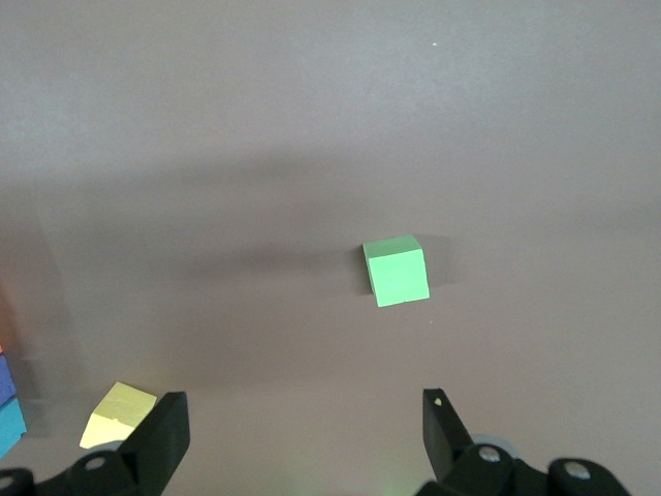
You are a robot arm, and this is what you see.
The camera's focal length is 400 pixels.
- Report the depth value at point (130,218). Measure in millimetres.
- 478 millimeters
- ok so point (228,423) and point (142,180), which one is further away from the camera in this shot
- point (228,423)
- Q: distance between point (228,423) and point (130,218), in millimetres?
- 318 millimeters
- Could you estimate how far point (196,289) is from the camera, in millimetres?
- 507 millimeters
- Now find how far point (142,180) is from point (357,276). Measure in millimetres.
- 280 millimeters
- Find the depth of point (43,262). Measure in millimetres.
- 496 millimeters
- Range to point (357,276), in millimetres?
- 501 millimeters
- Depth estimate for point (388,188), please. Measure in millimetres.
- 465 millimeters
